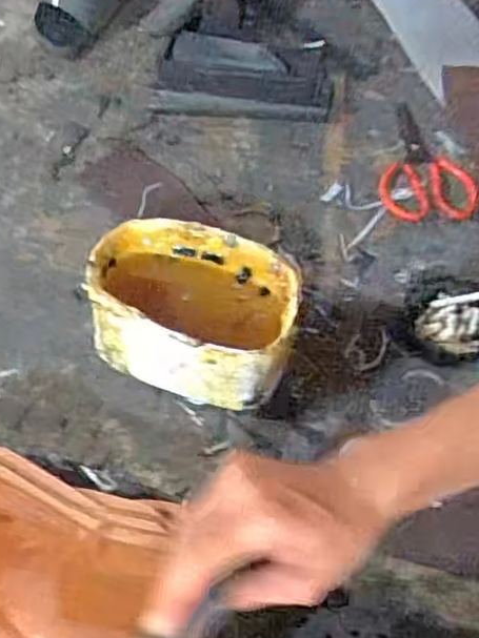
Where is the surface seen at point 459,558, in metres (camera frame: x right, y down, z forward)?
(0.196, 0.221, 0.649)

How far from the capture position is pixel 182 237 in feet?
2.231

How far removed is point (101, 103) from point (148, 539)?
65.5cm

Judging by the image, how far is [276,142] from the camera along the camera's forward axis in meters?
0.918

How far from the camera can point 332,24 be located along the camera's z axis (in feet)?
3.413

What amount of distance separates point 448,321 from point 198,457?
30.7cm

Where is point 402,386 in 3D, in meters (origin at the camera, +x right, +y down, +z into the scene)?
(0.161, 0.072, 0.729)

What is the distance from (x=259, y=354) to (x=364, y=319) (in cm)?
21.2

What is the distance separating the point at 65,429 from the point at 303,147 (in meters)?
0.478

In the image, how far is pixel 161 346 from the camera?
624mm

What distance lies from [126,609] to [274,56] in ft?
2.431

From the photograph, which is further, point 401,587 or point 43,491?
point 401,587

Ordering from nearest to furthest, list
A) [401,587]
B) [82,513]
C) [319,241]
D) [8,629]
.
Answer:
[8,629], [82,513], [401,587], [319,241]

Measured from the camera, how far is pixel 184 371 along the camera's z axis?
2.117 feet

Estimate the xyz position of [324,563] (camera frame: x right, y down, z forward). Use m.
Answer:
(0.046, 0.138, 0.385)

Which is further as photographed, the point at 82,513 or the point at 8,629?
the point at 82,513

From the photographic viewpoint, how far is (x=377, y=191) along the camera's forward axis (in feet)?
2.895

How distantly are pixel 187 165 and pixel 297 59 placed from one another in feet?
0.705

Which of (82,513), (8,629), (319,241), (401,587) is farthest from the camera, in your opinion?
(319,241)

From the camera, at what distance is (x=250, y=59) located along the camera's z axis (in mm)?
935

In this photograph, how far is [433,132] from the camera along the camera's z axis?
38.05 inches

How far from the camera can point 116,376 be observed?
0.707 metres

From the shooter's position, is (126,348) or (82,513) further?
(126,348)
